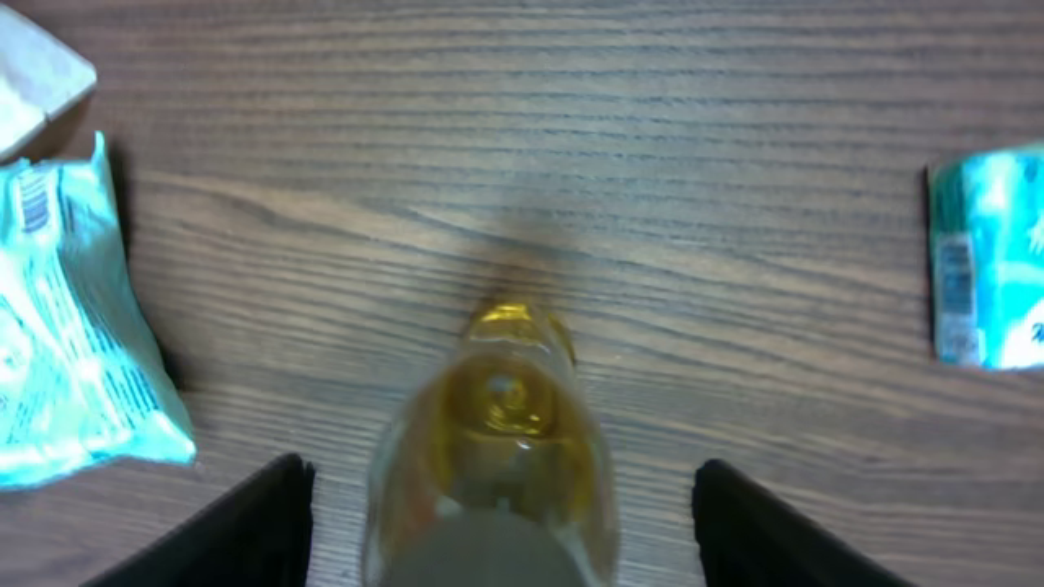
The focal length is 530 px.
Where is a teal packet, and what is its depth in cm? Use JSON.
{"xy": [987, 186], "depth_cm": 17.5}
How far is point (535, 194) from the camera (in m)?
0.206
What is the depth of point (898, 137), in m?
0.200
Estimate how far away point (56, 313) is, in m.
0.177
